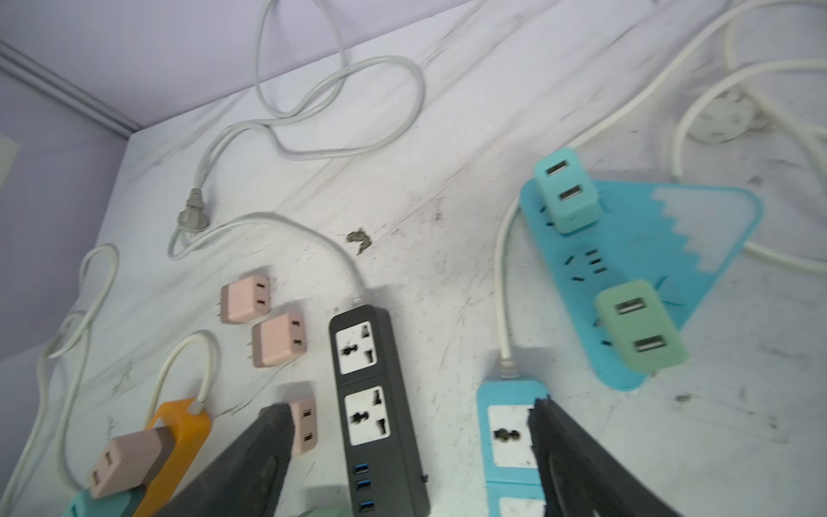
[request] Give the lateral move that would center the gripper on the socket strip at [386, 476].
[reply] Left by 0.6 in
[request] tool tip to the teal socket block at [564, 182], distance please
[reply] 6.2 in
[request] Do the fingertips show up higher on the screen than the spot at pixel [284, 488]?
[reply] Yes
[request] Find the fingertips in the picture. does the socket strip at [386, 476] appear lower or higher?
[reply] Lower
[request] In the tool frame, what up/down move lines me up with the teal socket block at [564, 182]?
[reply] Up by 1.7 in
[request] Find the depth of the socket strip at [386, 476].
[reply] 8.3 in
